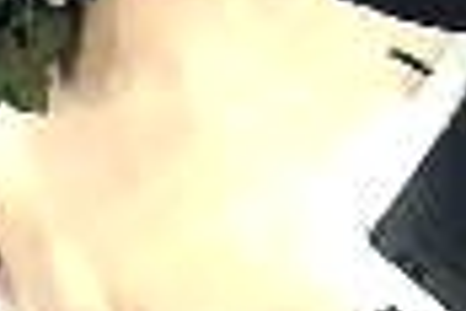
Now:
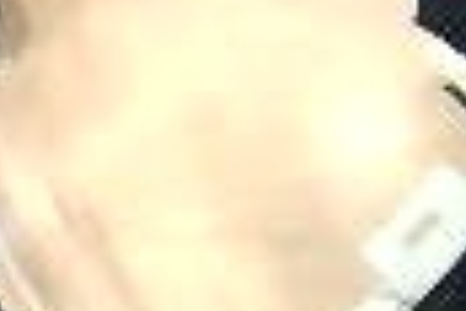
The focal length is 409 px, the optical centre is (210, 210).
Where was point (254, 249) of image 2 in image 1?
out of view
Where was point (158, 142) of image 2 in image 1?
[196, 257]
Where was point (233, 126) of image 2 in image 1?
[249, 254]
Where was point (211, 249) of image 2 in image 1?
out of view
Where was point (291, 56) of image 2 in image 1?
[287, 217]
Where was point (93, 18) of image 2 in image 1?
[157, 169]
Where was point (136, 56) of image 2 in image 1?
[187, 200]
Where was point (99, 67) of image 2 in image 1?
[157, 201]
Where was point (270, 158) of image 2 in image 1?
[272, 276]
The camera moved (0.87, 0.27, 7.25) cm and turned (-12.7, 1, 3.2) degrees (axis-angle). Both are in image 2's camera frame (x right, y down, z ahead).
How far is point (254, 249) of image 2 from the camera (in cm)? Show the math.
In image 1: out of view, so can't triangulate
Depth by eye ≈ 15.2 cm
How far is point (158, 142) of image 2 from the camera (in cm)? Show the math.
In image 1: (196, 257)
Lens distortion: small
With the camera's turn undone = (196, 257) rotated by (12.7, -1, -3.2) degrees = (189, 167)
Parallax in x = 189 − 158 = 31 px
Pixels from centre = 189 − 210 = -21 px
Depth = (focal length × move right − pixels from centre × move ahead) ÷ parallax = (409 × 0.87 − (-21) × 7.25) ÷ 31 = (355.83 − (-152.25)) ÷ 31 = 508.08 ÷ 31 = 16.4 cm
